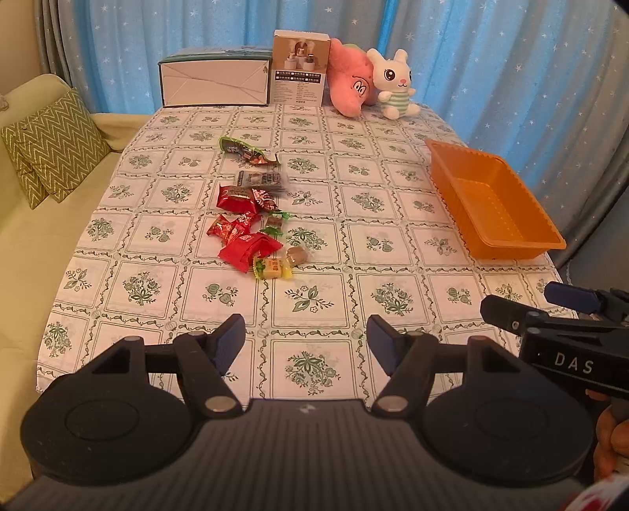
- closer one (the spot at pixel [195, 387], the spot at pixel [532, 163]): The spot at pixel [195, 387]
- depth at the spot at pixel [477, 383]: 6.1 centimeters
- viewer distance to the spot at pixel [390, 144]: 58.6 centimeters
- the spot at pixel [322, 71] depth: 61.3 centimeters
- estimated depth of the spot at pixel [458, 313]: 33.3 centimeters
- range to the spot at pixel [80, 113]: 86.5 centimeters
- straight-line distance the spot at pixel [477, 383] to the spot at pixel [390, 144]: 60.0 centimeters
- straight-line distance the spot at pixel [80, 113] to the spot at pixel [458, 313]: 142.9 centimeters
